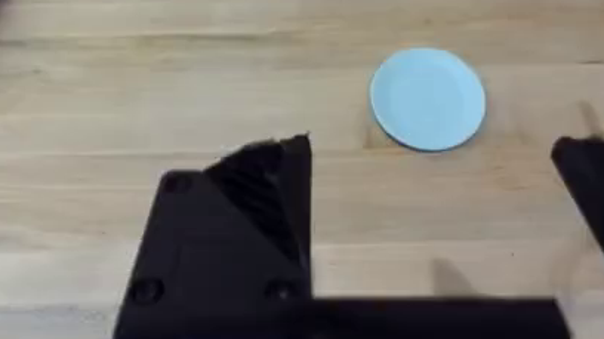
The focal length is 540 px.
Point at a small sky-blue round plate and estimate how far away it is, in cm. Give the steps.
Pixel: (425, 91)
Opposite edges: (370, 99), (484, 99)
Span in the image = 484 - 370 = 114 px
True span: about 11.4 cm
Depth = focal length * true span / span in the image = 540 * 11.4 / 114 = 54.0 cm
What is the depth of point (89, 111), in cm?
54.6
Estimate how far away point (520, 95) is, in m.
0.55
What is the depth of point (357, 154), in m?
0.52
